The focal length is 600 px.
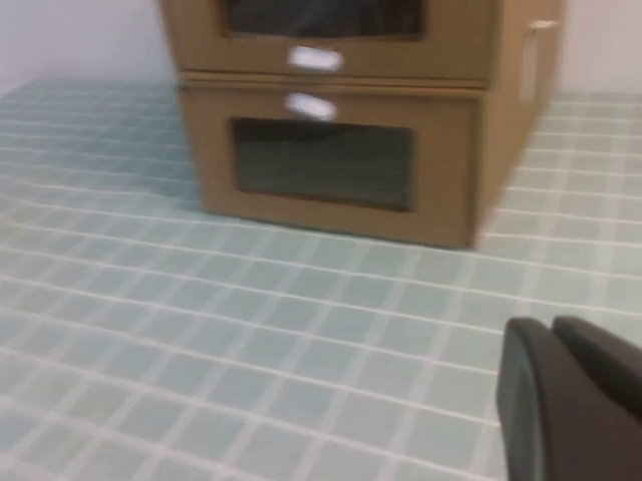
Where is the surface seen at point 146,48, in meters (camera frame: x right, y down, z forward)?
(-0.271, -0.325, 0.996)

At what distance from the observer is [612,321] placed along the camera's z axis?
17.22 inches

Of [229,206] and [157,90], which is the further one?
[157,90]

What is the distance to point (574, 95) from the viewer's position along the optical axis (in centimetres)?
76.5

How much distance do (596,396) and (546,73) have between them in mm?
676

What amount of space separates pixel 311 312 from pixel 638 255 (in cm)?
26.9

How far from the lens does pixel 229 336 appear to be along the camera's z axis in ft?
1.552

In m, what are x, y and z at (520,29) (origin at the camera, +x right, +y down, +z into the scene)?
(0.165, -0.174, 0.487)

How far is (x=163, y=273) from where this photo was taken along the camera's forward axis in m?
0.555

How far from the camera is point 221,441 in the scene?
15.37 inches

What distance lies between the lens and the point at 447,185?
0.488 meters

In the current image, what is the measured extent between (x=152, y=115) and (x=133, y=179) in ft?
0.678

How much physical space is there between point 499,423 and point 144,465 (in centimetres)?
22.2

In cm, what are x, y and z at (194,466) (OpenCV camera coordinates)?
(-7.3, 13.6, 37.7)

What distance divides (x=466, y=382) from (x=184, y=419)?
0.191 metres

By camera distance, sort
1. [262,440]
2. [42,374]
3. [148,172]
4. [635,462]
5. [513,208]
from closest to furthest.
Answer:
[635,462] → [262,440] → [42,374] → [513,208] → [148,172]

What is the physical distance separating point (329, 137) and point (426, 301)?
0.162 metres

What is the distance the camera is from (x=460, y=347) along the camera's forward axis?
436 mm

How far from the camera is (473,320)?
1.498 ft

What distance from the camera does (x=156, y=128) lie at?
853 mm

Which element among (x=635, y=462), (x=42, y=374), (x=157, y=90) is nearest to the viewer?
(x=635, y=462)

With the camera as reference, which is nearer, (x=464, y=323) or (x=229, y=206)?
(x=464, y=323)

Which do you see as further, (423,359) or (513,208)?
(513,208)
